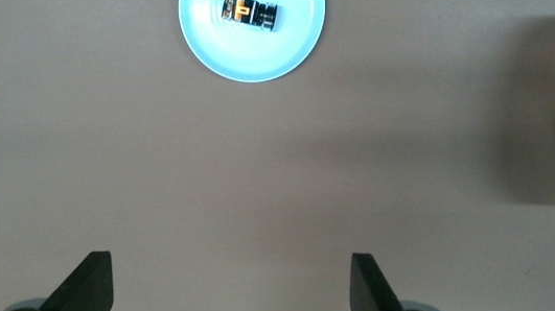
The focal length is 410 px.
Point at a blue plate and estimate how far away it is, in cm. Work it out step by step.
Pixel: (254, 57)
Endpoints: (178, 6), (325, 6)
Size in the image = 325 − 178 = 147 px
Actual size ≈ 18.6 cm
Distance = focal length × actual size ÷ size in the image = 410 × 18.6 ÷ 147 = 51.9 cm
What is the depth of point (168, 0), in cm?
53.0
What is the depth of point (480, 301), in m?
0.600
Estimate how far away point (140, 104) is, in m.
0.560
